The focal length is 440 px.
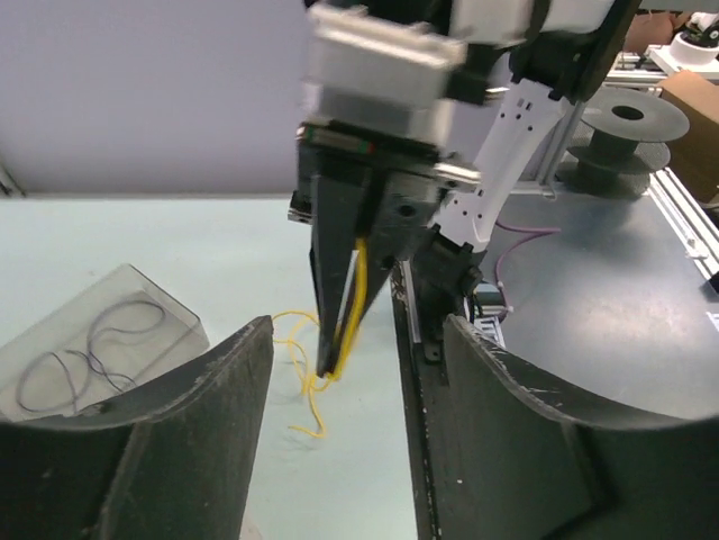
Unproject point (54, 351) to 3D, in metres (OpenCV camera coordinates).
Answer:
(-0.416, 0.105, 0.585)

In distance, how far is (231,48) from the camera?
0.663 meters

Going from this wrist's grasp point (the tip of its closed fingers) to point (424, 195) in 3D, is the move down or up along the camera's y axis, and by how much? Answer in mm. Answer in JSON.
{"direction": "up", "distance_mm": 50}

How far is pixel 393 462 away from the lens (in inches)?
20.42

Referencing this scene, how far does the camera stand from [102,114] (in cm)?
73.7

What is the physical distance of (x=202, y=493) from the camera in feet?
0.276

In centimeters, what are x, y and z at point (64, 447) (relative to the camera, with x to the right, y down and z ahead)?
(-3.2, 1.9, 4.7)

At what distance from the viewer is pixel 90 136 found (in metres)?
0.768

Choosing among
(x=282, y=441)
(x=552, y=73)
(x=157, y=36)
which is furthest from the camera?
(x=157, y=36)

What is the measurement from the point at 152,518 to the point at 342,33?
0.124m

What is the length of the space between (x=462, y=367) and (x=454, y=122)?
2.382ft

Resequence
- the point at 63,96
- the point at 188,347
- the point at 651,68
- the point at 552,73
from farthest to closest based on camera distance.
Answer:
1. the point at 651,68
2. the point at 63,96
3. the point at 188,347
4. the point at 552,73

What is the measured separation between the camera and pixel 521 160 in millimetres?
488

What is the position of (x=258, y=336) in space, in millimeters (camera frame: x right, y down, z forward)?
(-30, 19, 128)

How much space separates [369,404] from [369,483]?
0.311ft

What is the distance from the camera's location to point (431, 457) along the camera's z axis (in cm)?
52.2

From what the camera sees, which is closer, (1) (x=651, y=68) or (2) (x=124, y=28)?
(2) (x=124, y=28)

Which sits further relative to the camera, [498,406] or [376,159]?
[376,159]

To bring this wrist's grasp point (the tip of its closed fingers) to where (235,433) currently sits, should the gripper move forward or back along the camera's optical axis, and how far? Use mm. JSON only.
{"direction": "back", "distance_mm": 46}

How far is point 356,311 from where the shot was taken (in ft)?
0.727

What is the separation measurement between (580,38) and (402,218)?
354 mm

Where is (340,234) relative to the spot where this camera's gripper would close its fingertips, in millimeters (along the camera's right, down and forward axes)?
(-8, -35, 51)

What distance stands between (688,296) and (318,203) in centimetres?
74.7

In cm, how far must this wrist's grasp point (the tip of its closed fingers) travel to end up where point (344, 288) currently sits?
6.8

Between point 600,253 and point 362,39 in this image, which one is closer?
point 362,39

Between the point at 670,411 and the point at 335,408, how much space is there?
1.445ft

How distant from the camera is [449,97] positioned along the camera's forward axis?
0.439ft
